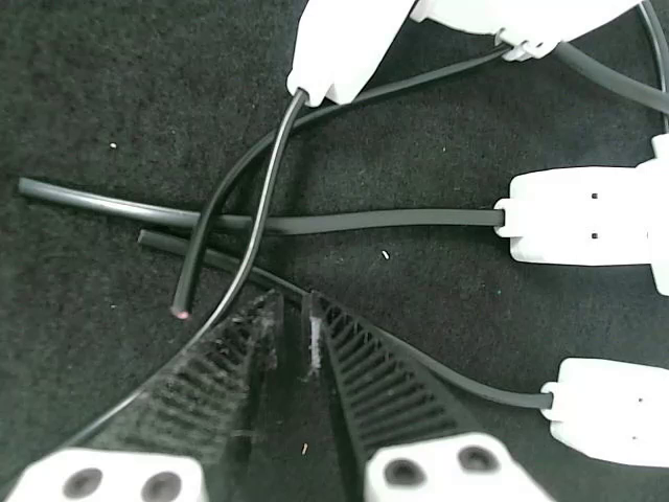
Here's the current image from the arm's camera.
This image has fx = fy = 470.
Q: Would you say the surface at [161, 165] sits under 6 centimetres away from the camera? Yes or no?
A: No.
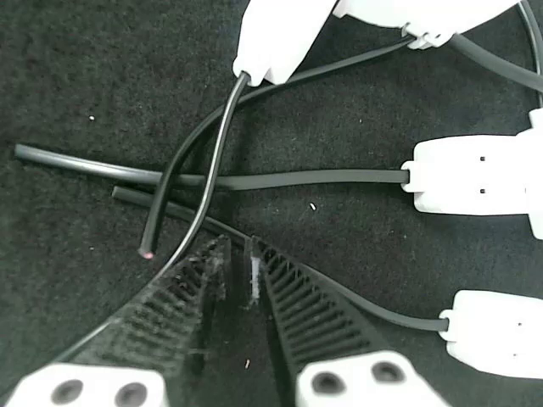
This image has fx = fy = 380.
Q: Would you say the surface at [293, 190] sits under 22 centimetres away from the camera? Yes or no?
A: Yes.
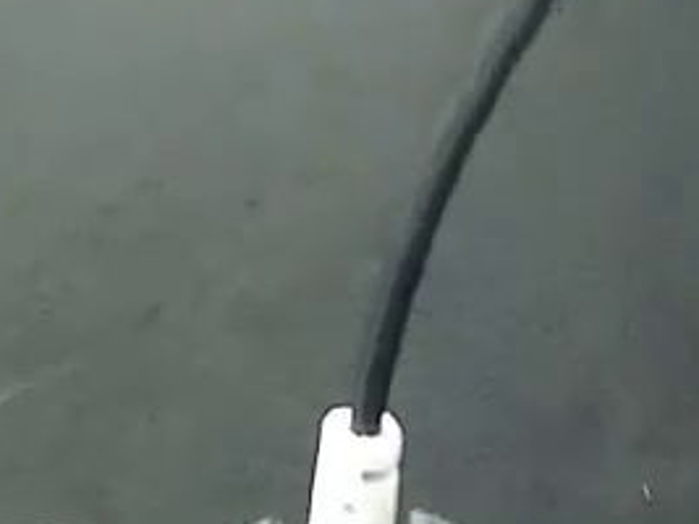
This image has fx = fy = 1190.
Q: Would you say the surface at [273, 244] sits under 55 centimetres away from the camera? Yes or no?
A: Yes.
